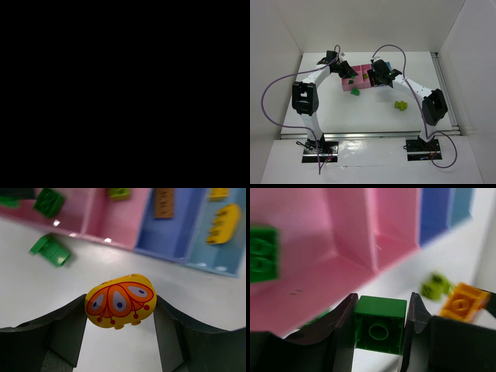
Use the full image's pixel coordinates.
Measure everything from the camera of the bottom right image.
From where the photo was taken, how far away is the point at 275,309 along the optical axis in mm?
185

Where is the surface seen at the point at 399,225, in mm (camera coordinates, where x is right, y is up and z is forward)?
(35, 71, 261)

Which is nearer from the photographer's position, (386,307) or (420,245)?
(386,307)

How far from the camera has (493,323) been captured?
2.622ft

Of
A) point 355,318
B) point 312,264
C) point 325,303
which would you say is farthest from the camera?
point 312,264

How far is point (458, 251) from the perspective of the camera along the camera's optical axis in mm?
511

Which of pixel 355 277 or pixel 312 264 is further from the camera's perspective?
pixel 312 264

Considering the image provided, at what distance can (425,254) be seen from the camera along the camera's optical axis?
40.6cm

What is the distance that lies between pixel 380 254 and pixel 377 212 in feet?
0.218

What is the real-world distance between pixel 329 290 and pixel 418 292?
0.281m

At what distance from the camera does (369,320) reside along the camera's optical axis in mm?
128

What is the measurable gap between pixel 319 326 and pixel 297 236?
0.150 m

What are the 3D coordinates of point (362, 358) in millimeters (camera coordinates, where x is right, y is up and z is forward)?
(-21, -150, 388)

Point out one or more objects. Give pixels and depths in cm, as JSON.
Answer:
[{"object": "green brick", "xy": [378, 325], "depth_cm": 12.1}, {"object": "pink bin", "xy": [313, 214], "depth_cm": 21.3}]

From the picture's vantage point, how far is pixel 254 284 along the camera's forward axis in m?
0.201

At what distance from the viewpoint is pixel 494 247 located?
704 mm

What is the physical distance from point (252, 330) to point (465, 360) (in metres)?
0.176

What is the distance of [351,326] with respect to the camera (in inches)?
4.44
